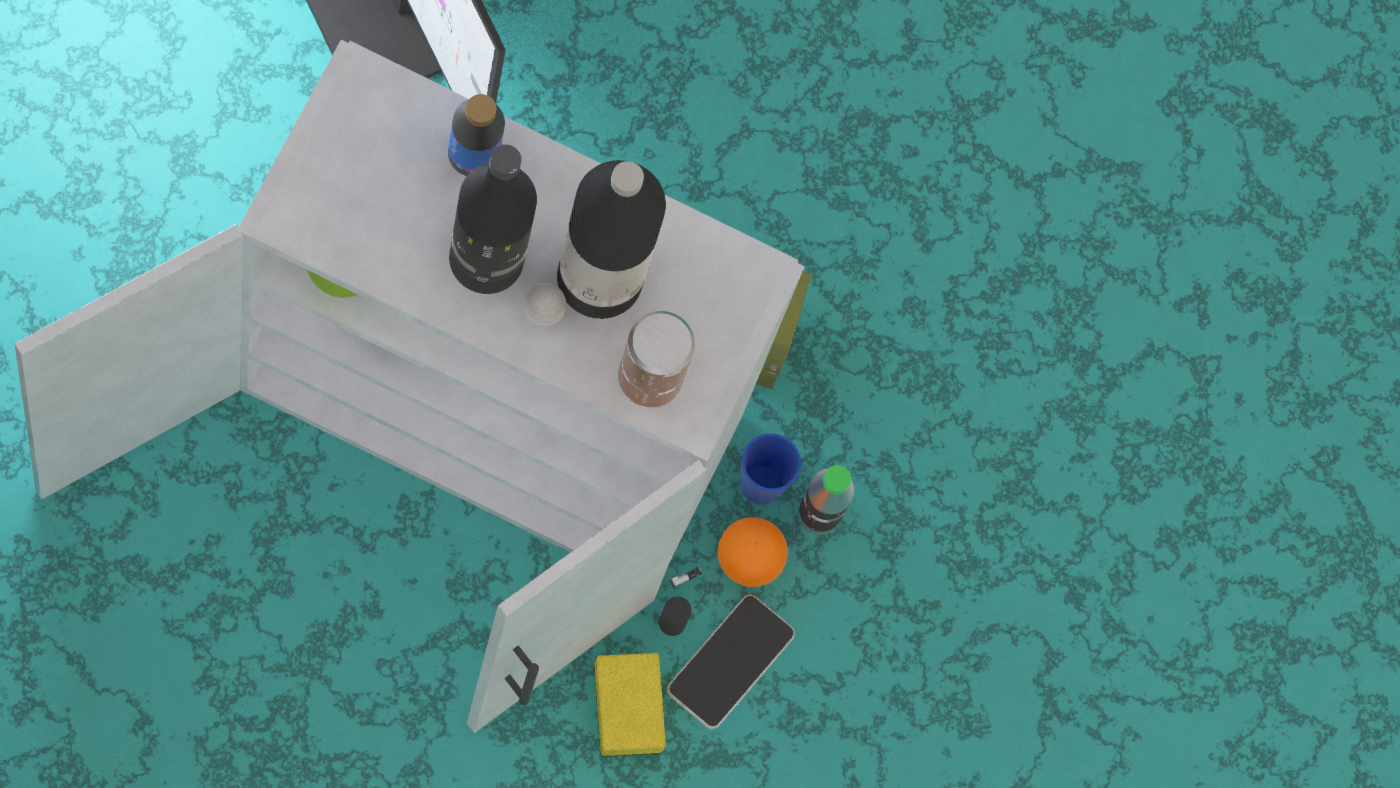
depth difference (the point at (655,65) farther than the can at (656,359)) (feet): 2.7
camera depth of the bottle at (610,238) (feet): 13.8
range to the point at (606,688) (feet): 16.0
